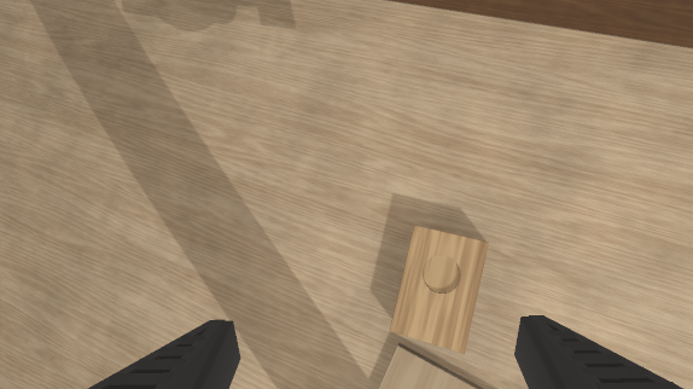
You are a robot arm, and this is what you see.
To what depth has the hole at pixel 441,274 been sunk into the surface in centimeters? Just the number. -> 0.3
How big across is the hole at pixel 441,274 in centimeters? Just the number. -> 2.7
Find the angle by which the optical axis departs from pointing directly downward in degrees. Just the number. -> 20
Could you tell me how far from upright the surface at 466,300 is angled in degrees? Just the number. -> 90
